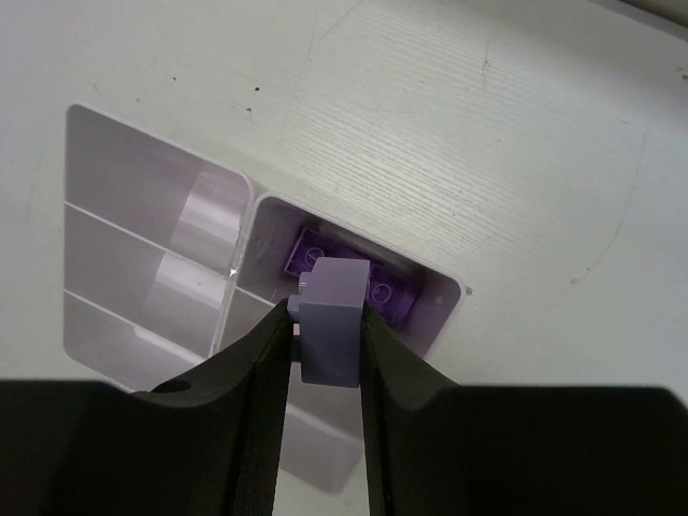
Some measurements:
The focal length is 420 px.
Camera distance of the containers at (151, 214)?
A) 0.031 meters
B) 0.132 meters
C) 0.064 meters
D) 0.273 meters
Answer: D)
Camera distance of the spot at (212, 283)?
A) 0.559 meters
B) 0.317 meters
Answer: B)
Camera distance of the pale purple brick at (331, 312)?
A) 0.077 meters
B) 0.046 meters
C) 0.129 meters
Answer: C)
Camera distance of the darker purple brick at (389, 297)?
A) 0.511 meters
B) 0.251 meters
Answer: B)
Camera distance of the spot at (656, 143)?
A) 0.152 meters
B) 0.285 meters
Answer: B)
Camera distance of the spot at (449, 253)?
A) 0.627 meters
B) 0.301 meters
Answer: B)
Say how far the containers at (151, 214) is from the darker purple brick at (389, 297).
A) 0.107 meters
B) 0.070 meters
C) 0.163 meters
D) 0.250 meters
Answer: C)
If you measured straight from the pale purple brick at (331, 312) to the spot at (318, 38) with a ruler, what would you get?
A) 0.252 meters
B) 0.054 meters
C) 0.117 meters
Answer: A)
